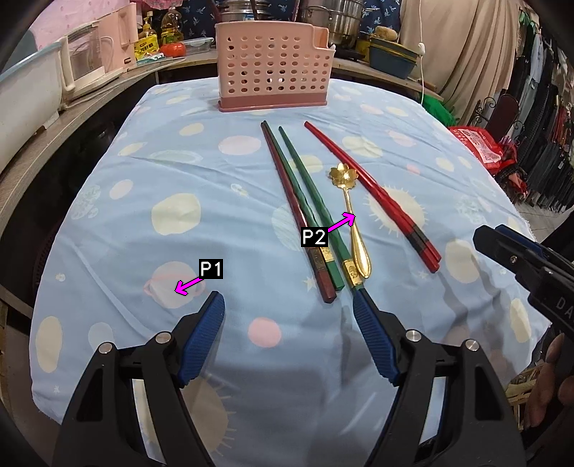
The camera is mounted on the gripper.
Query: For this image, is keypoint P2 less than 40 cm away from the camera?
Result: Yes.
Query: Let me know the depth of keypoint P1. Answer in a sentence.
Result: The estimated depth of keypoint P1 from the camera is 13 cm.
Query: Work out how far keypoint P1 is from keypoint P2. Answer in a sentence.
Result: Measured point to point, keypoint P1 and keypoint P2 are 15 cm apart.
